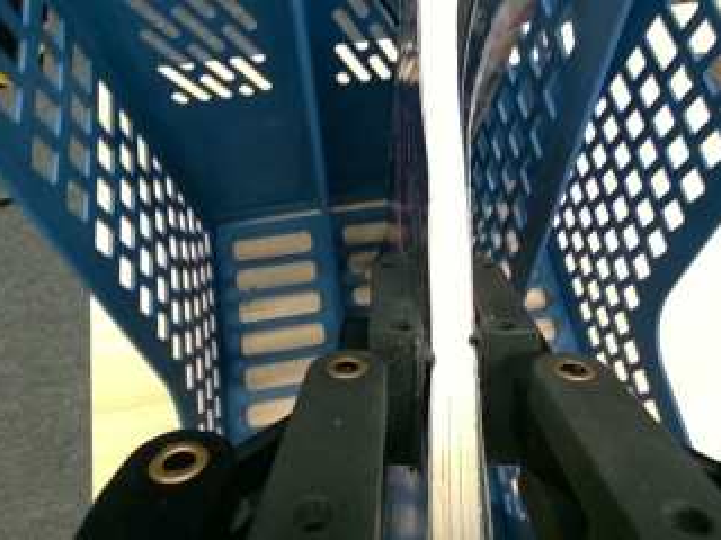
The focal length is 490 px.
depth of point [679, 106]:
21.4 centimeters
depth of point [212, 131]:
27.8 centimeters
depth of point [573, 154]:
15.7 centimeters
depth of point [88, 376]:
93.5 centimeters
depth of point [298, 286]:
35.9 centimeters
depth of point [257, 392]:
33.5 centimeters
